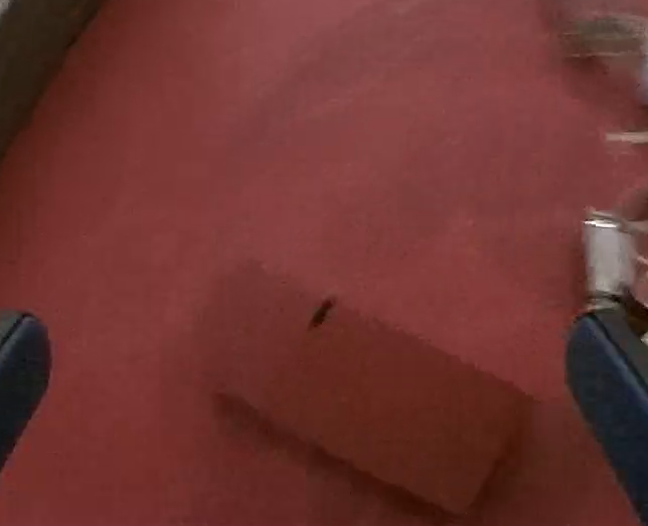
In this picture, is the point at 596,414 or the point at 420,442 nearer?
the point at 596,414

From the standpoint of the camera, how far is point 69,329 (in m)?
0.150

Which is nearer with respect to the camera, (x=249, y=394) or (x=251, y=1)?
(x=249, y=394)

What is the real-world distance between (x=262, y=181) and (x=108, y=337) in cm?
5.6

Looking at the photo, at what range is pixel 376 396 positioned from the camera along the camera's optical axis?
0.143m

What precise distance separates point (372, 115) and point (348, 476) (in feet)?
0.296

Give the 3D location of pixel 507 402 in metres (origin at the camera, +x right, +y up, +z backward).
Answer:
(0.043, -0.034, -0.140)

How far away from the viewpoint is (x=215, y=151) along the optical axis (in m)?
0.157

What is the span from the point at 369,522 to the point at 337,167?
88 mm

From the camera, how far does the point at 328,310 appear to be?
0.483ft

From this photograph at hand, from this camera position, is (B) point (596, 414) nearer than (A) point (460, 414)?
Yes

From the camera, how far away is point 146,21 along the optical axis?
6.59 inches

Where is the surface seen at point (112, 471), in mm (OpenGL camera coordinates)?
(-51, -54, -142)

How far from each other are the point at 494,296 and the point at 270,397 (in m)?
0.058

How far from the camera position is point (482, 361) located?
0.143m

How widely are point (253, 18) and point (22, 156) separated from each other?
78 millimetres

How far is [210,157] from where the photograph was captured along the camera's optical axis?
0.157m

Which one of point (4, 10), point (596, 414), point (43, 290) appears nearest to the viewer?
point (596, 414)

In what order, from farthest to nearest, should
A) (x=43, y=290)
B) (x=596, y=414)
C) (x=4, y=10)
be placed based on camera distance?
(x=43, y=290) > (x=4, y=10) > (x=596, y=414)

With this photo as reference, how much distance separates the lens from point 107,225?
155 mm

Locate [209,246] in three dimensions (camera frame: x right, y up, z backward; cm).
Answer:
(-2.8, 0.4, -15.2)

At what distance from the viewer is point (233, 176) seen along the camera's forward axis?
15.6cm
